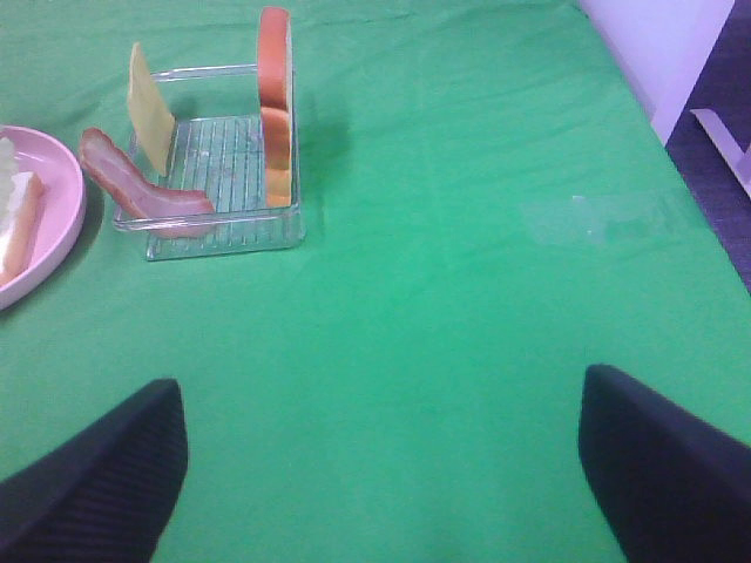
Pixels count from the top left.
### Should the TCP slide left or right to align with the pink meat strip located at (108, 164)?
Left, no doubt.

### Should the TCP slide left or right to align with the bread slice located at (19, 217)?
Left, no doubt.

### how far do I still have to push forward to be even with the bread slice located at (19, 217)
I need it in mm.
The bread slice located at (19, 217): 341 millimetres.

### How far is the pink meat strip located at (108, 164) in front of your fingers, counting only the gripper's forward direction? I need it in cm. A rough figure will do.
32 centimetres forward.

